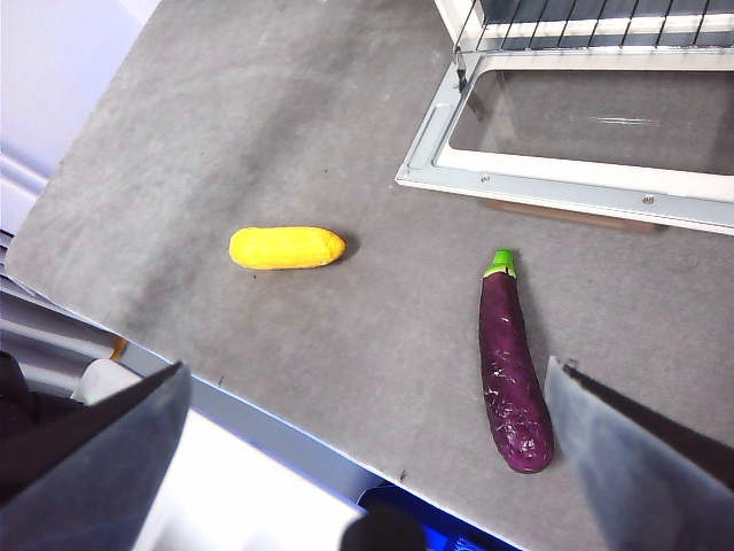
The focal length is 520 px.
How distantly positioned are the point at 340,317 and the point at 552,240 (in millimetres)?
199

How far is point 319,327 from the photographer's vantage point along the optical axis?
1.604 feet

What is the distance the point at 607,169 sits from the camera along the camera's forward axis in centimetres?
38.6

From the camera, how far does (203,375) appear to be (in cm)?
53.1

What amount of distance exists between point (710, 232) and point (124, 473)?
0.40 m

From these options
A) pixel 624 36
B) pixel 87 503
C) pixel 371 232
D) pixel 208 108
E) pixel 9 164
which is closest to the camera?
pixel 87 503

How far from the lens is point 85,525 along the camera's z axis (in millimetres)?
88

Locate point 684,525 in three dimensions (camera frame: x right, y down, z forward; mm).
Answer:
(51, 42, 86)

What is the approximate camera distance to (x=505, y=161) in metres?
0.43

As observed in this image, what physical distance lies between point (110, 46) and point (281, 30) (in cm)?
92.7

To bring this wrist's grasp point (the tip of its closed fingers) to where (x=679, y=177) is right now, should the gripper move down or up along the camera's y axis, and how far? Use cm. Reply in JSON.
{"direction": "up", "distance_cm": 9.6}

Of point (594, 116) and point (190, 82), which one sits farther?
point (190, 82)

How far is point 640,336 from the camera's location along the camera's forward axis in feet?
1.19

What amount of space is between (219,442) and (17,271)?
50.1 centimetres

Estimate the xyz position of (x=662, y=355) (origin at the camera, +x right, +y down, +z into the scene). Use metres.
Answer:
(0.193, 0.055, 0.352)

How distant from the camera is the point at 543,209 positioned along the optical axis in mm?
434

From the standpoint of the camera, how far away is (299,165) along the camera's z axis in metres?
0.59

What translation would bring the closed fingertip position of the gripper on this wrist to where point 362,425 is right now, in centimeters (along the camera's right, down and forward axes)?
(-1.2, 9.7, 30.8)

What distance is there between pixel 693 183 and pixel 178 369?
358mm

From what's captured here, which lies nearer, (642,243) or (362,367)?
(642,243)

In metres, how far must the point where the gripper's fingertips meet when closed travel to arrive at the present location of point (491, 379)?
0.25

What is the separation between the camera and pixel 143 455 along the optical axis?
0.10 meters

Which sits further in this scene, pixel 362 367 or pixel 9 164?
pixel 9 164

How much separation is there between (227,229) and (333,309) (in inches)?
7.54

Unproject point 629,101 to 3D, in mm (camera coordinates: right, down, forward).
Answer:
(212, -144, 435)

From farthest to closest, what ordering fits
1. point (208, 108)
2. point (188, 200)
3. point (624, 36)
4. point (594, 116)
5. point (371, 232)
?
point (208, 108) → point (188, 200) → point (371, 232) → point (594, 116) → point (624, 36)

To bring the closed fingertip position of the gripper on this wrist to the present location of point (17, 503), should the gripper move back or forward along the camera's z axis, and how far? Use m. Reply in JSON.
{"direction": "back", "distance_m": 0.051}
